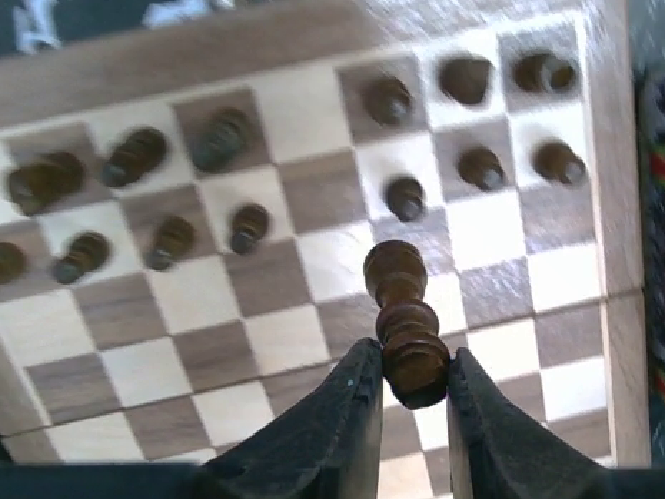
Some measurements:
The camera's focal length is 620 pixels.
> i need the depth for the surface at column 30, row 341
26.9 centimeters.
> Which is nearest the camera out of the surface at column 351, row 451 and the surface at column 388, row 63?
The surface at column 351, row 451.
> Of the two, the surface at column 414, row 339 and the surface at column 15, row 23, which is closest to the camera?
The surface at column 414, row 339.
> Could you check which is nearer to the camera, the surface at column 43, row 436 or the surface at column 127, row 79?
The surface at column 127, row 79.
> Give the 3D distance separating the surface at column 388, row 63 and the surface at column 43, row 436.
21.5 centimeters.
